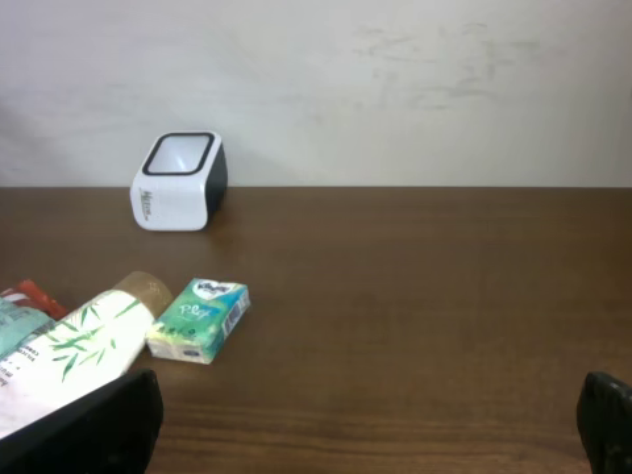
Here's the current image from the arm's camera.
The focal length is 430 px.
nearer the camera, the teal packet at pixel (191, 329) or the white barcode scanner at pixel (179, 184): the teal packet
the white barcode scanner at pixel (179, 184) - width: 0.113 m
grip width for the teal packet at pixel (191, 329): 0.054 m
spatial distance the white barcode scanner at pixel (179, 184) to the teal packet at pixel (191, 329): 0.232 m
